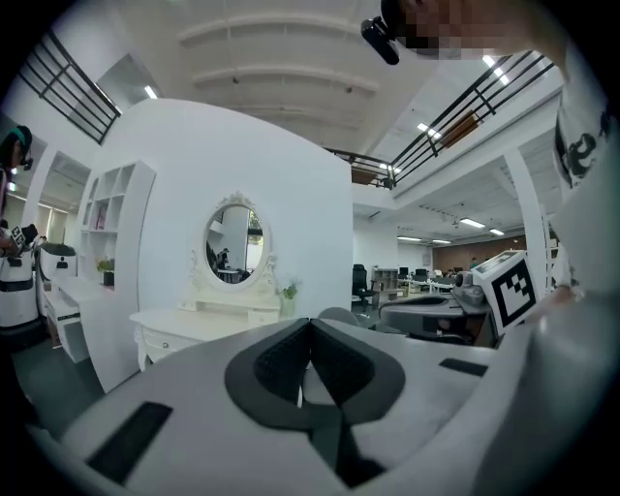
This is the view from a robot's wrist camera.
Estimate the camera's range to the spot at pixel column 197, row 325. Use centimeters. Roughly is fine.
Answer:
68 cm
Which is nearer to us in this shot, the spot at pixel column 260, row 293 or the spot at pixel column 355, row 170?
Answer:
The spot at pixel column 260, row 293
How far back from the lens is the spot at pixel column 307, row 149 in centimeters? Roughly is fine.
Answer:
116 cm
